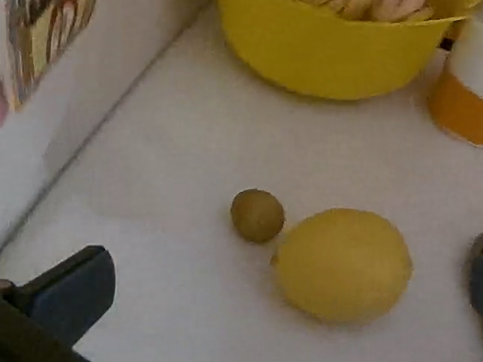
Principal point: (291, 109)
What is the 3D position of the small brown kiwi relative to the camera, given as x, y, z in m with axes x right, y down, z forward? (-0.017, 0.050, 0.281)
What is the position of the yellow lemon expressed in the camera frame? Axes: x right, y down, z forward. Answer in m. (0.022, 0.064, 0.236)
